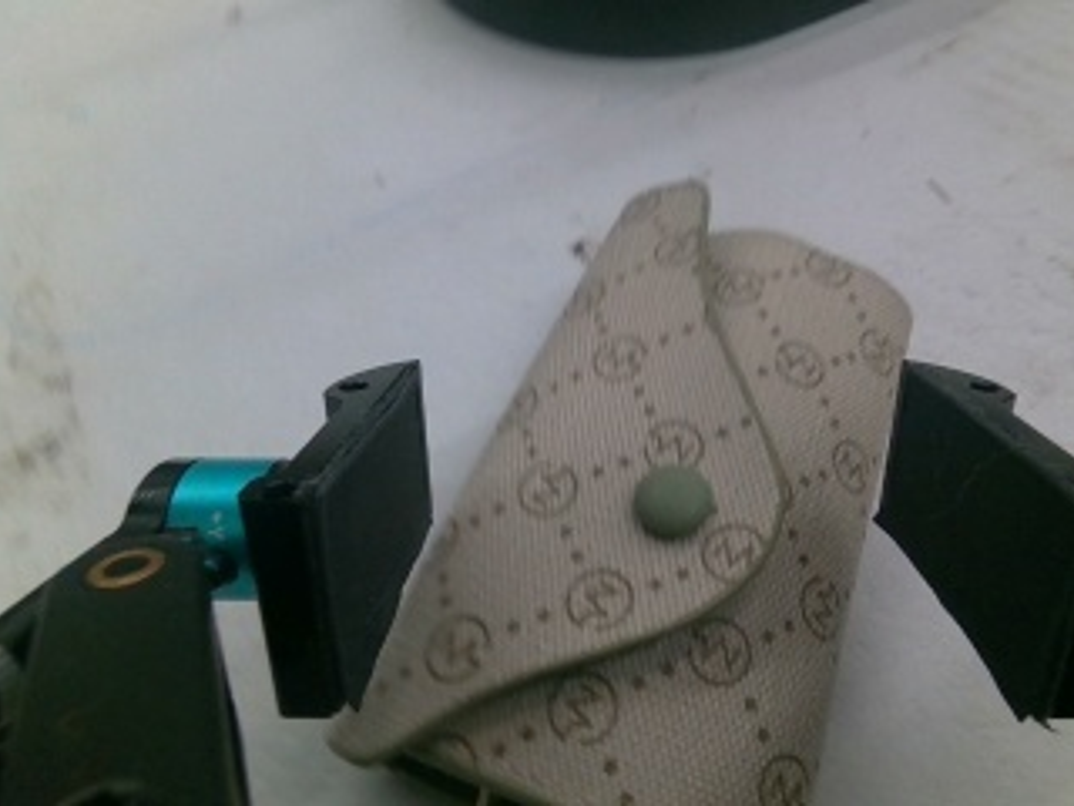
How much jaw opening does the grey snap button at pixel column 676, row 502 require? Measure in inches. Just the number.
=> 0.4
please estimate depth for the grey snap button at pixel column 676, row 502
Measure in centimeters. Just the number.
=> 9.9
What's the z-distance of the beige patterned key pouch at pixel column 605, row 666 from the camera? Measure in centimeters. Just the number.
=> 9.4
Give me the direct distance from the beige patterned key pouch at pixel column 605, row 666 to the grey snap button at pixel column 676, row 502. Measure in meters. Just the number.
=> 0.023
